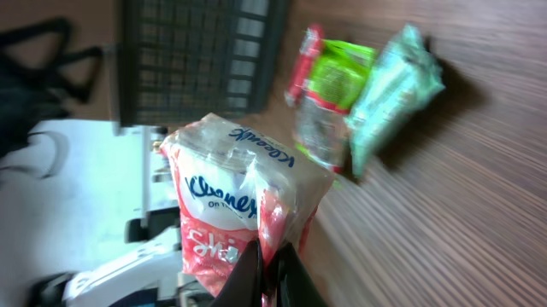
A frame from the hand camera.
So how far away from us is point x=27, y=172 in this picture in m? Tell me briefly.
Looks like 2.30 m.
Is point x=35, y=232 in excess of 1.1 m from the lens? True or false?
True
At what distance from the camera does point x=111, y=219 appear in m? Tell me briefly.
Roughly 2.70 m from the viewpoint.
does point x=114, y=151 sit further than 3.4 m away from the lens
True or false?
False
